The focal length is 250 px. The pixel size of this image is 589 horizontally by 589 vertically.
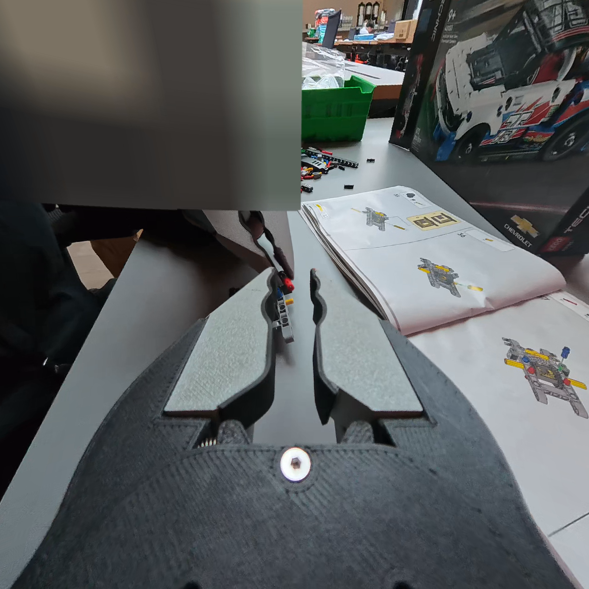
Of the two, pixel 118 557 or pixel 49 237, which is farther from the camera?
pixel 49 237

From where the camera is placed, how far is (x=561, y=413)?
6.58 inches

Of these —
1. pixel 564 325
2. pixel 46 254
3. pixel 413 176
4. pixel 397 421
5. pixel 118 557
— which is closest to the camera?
pixel 118 557

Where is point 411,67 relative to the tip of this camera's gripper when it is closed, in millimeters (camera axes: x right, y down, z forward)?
(229, -430, 331)

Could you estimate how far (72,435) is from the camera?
0.169m

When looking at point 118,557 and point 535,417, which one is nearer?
point 118,557

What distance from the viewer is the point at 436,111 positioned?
443 millimetres

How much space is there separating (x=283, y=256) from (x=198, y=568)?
0.165 metres

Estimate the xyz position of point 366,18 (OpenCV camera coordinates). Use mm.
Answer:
(1409, -5404, 4839)

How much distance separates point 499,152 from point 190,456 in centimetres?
45.2

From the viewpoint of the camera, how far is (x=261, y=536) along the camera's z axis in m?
0.041

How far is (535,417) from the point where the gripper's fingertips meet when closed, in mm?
190

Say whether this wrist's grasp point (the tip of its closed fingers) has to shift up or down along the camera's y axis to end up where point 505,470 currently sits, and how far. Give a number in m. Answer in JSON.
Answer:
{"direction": "down", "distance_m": 0.052}

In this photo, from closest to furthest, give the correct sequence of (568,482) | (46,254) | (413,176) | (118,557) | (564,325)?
1. (118,557)
2. (568,482)
3. (564,325)
4. (46,254)
5. (413,176)

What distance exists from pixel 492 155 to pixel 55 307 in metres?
0.556

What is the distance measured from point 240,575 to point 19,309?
0.302 meters

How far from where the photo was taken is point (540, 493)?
13.9cm

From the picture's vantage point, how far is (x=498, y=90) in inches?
12.63

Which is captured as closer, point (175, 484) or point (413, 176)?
point (175, 484)

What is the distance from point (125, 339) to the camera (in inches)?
8.78

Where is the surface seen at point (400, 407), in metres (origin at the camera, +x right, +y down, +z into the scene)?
(0.028, 0.030, 0.065)

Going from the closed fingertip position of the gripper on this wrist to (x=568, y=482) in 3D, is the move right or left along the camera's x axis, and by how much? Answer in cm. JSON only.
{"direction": "right", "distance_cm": 15.8}

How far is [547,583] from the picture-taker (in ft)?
0.129

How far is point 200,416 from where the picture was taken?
6.3 centimetres

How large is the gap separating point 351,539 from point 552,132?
1.306 ft

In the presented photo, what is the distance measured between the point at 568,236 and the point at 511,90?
19.4cm

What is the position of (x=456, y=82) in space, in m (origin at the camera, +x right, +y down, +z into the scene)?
(0.257, -0.336, 0.391)
